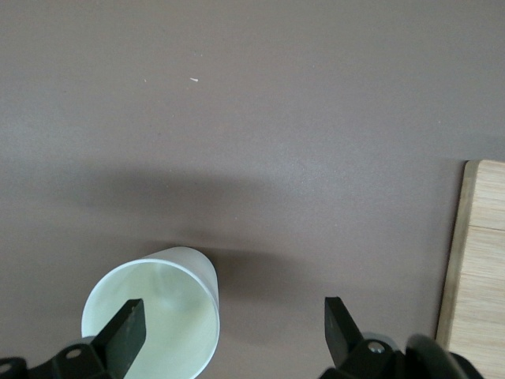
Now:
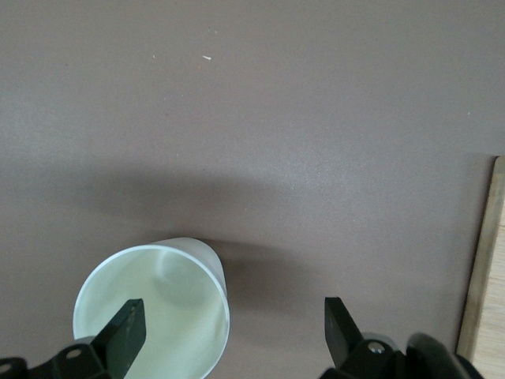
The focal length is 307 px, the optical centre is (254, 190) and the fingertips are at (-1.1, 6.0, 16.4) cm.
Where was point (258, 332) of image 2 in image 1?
[252, 330]
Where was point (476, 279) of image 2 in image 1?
[451, 274]
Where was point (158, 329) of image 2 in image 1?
[158, 330]
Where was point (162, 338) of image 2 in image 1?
[161, 339]
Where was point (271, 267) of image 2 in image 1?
[263, 266]
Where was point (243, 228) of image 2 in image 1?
[237, 228]
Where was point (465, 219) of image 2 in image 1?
[439, 220]
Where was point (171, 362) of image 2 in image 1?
[169, 361]
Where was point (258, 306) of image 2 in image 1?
[251, 306]
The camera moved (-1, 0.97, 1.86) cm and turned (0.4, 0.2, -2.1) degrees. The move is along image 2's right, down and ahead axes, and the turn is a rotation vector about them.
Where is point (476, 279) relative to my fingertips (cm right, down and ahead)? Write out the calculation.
Same point in image 1: (451, 274)
Lens distortion: small
With the camera's turn undone = (451, 274) rotated by (-0.4, -0.2, 2.1) degrees = (447, 283)
Parallax in x = 447 - 476 = -29 px
Pixels from centre = 447 - 254 = 193 px
Depth = (focal length · move right - pixels from centre · move ahead) / parallax = (307 · (-1) - 193 · 1.86) / (-29) = (-307 - 358.98) / (-29) = -665.98 / (-29) = 23.0 cm
Right of the camera ≈ 16.9 cm
Down from the camera ≈ 6.7 cm
Offset = (right, down, depth) - fingertips = (16.9, 6.7, 23.0) - (-1.1, 6.0, 16.4) = (18.0, 0.7, 6.6) cm
If I closed now, would that point be between the fingertips? no
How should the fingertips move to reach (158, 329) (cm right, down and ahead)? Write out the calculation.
Same point in image 1: (158, 330)
Lens distortion: small
With the camera's turn undone = (158, 330) rotated by (-0.4, -0.2, 2.1) degrees = (151, 329)
Parallax in x = 151 - 158 = -7 px, too small to triangulate
Estimated depth ≈ 19.5 cm
Right of the camera = (x - centre x) · depth / focal length = (158 - 254) · 19.5 / 307 = -6.1 cm
Down from the camera = (y - centre y) · depth / focal length = (329 - 190) · 19.5 / 307 = 8.8 cm
Offset = (right, down, depth) - fingertips = (-6.1, 8.8, 19.5) - (-1.1, 6.0, 16.4) = (-5.0, 2.8, 3.1) cm
If I closed now, would that point be between the fingertips? no
